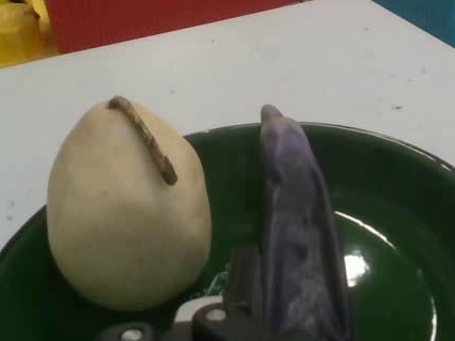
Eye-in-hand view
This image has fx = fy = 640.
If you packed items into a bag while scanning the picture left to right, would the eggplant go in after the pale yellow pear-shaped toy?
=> Yes.
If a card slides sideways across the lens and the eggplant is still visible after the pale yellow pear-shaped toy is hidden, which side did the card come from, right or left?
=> Left.
